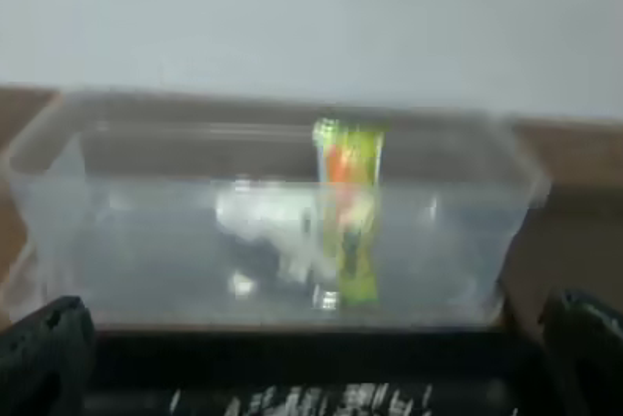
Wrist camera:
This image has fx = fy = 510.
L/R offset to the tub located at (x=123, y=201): Left 10.4 centimeters.
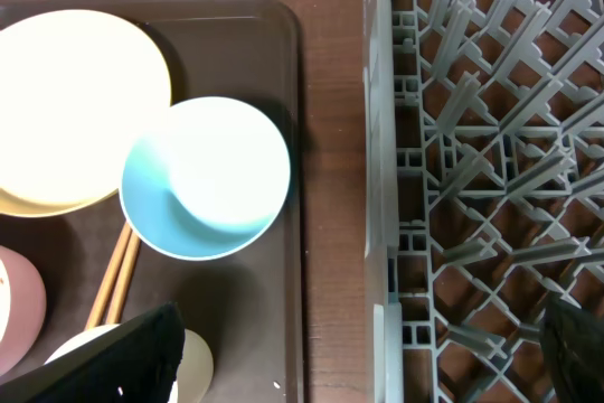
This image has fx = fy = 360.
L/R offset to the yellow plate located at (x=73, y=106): Left 24.5 centimeters.
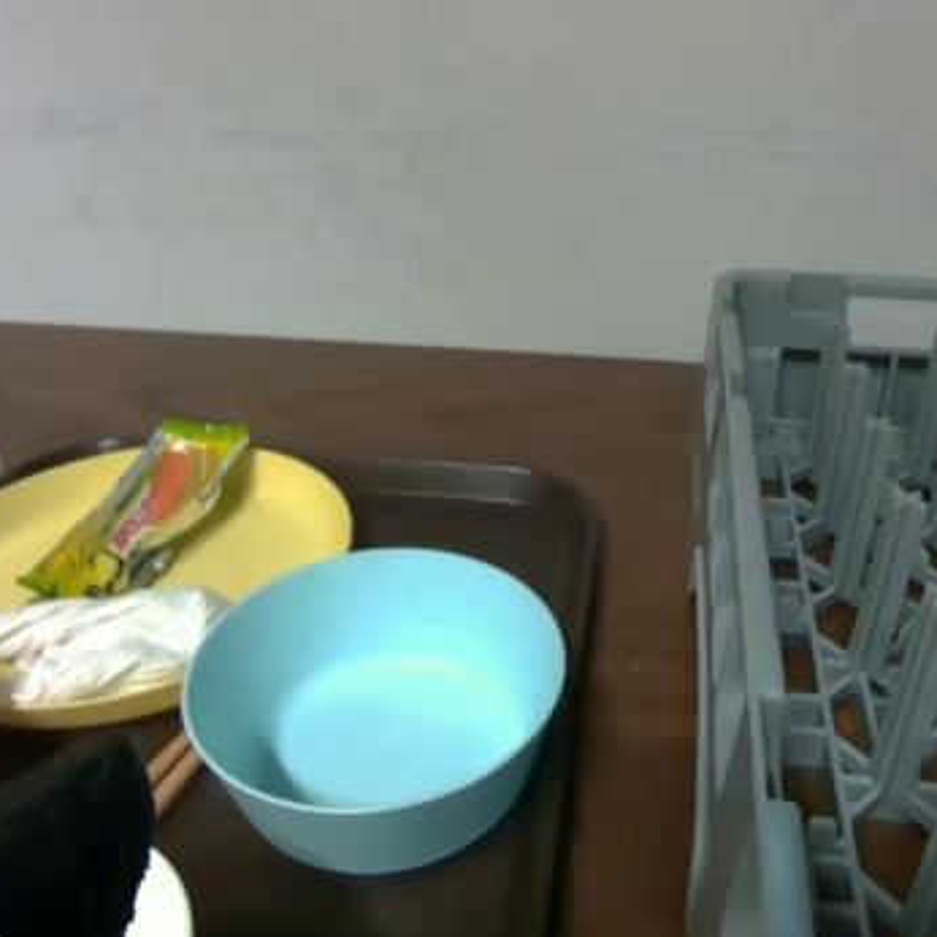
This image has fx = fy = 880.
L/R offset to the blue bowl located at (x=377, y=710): Left 7.0 centimeters.
